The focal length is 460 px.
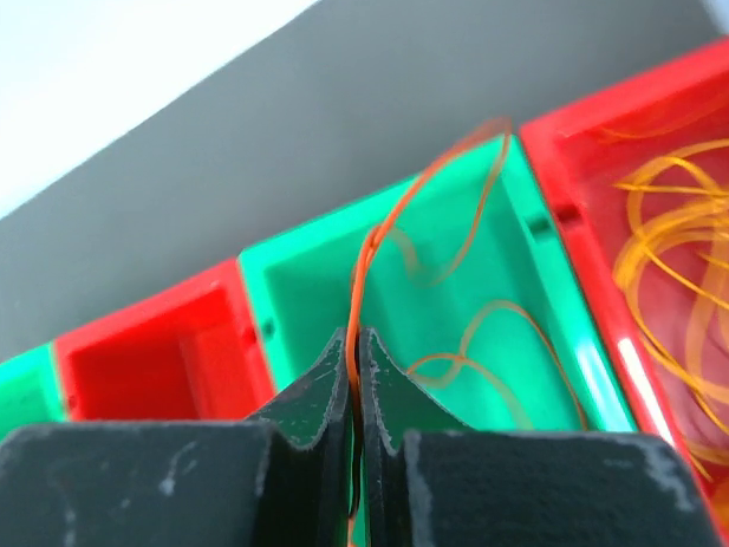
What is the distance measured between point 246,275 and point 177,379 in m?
0.133

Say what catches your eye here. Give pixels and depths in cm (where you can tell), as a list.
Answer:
- single orange cable [356, 297]
- green bin [311, 306]: 22.0 cm

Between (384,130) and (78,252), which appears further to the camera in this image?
(78,252)

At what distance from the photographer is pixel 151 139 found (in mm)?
325

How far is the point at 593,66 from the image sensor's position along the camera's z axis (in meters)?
0.225

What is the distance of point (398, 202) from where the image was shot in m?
0.170

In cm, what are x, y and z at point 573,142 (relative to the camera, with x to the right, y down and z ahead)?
(7.4, -4.6, 16.1)

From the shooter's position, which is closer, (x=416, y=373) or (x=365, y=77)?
(x=416, y=373)

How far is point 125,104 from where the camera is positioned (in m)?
0.337

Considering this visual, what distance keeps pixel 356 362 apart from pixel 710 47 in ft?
0.474

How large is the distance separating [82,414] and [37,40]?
227mm

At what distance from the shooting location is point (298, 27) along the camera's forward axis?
28.7cm

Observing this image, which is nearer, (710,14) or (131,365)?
(710,14)

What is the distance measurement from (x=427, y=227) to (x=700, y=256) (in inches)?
4.74

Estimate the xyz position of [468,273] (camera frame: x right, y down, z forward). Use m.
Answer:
(0.054, 0.000, 0.239)

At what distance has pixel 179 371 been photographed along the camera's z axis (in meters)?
0.292

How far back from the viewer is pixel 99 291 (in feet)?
1.098

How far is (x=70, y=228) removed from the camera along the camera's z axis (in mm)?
349
